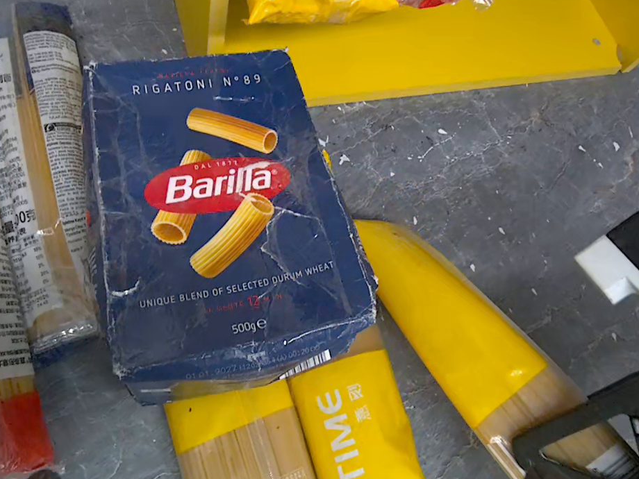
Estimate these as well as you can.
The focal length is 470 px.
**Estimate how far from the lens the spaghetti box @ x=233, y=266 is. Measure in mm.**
265mm.

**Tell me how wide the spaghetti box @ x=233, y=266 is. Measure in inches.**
6in.

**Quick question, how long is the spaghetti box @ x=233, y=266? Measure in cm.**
21cm.

